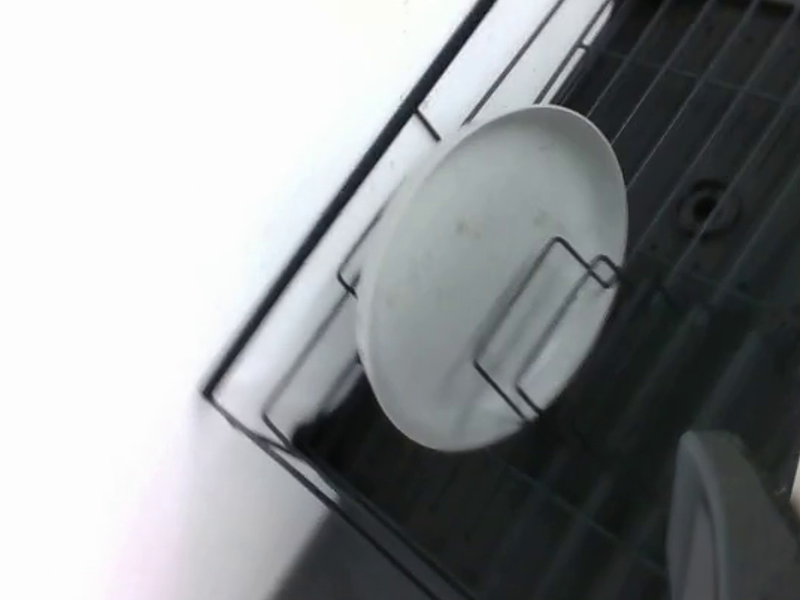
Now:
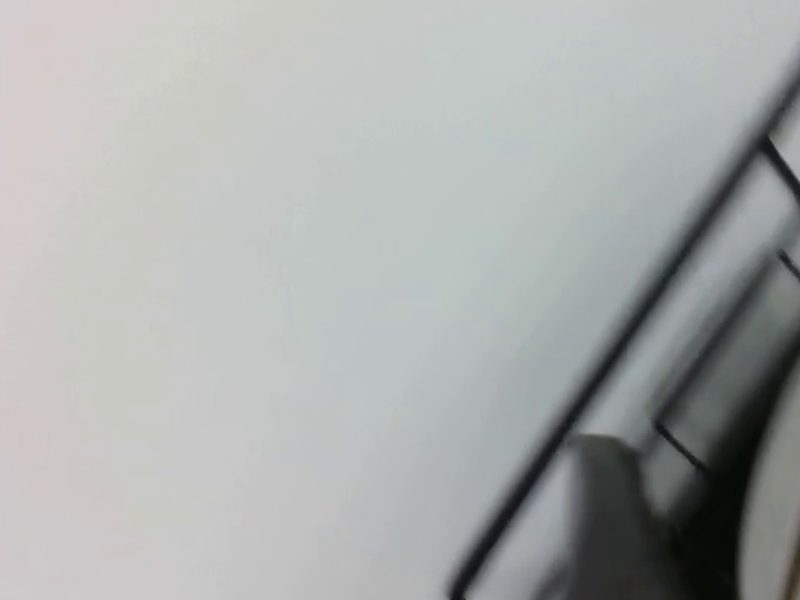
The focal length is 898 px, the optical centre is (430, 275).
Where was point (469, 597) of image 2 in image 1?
[218, 394]
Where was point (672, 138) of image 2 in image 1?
[349, 102]
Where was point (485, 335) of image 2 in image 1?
[230, 215]
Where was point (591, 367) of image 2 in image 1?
[302, 247]
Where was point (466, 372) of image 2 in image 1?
[217, 239]
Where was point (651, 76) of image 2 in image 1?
[333, 63]
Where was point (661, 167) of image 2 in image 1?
[343, 120]
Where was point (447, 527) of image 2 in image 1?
[204, 344]
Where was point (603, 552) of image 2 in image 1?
on the gripper
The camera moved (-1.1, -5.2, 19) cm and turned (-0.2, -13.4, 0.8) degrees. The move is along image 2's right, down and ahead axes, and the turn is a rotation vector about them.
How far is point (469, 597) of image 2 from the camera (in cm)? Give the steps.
Same point in image 1: (218, 394)
Lens distortion: small
With the camera's turn undone = (218, 394) rotated by (0.2, 13.4, -0.8) degrees = (433, 389)
Parallax in y = 389 − 597 = -208 px
Pixels from centre = 389 − 275 = 114 px
Depth = (focal length × move down − pixels from centre × move ahead) / parallax = (898 × (-5.2) − 114 × 19) / (-208) = (-4669.6 − 2166) / (-208) = -6835.6 / (-208) = 32.9 cm
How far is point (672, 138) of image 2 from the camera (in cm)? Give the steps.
Same point in image 1: (349, 102)
Lens distortion: small
With the camera's turn undone = (349, 102) rotated by (0.2, 13.4, -0.8) degrees = (558, 97)
Parallax in x = 558 − 672 = -114 px
Pixels from centre = 558 − 430 = 128 px
Depth = (focal length × move right − pixels from centre × move ahead) / parallax = (898 × (-1.1) − 128 × 19) / (-114) = (-987.8 − 2432) / (-114) = -3419.8 / (-114) = 30.0 cm
